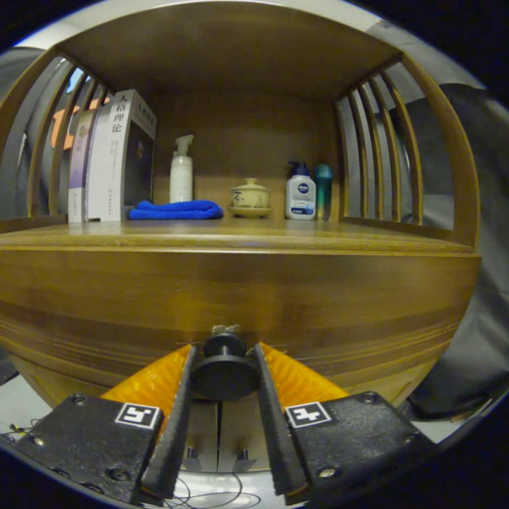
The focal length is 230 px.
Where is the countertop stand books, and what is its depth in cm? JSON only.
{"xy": [111, 159], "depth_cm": 28.9}
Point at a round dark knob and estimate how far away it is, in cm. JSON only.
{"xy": [225, 373], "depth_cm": 10.4}
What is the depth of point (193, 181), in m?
0.46
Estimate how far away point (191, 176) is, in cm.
43.0
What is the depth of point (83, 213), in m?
0.31
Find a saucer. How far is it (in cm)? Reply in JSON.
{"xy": [250, 213], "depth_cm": 39.9}
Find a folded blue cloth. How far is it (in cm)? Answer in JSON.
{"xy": [176, 210], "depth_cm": 32.9}
